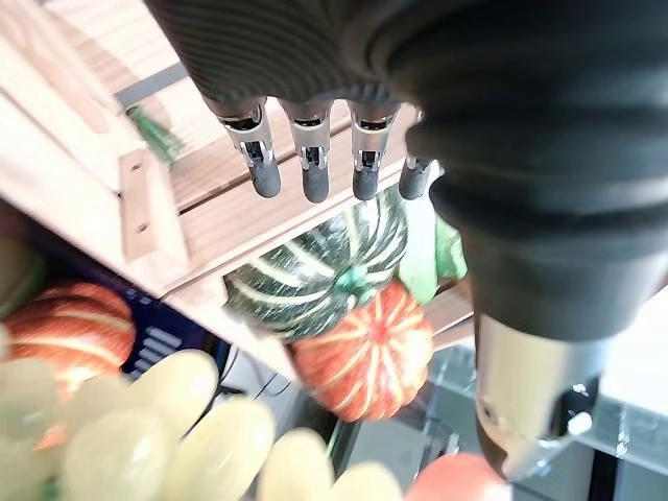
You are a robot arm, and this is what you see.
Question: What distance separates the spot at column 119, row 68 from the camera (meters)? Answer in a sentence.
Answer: The spot at column 119, row 68 appears at a camera distance of 0.236 m.

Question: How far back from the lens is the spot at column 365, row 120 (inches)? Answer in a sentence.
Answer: The camera sees the spot at column 365, row 120 at a depth of 4.9 in.

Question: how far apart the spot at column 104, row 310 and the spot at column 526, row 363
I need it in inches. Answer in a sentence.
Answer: As the crow flies, the spot at column 104, row 310 to the spot at column 526, row 363 is 16.7 in.

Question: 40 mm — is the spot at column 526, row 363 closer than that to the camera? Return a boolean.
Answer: false

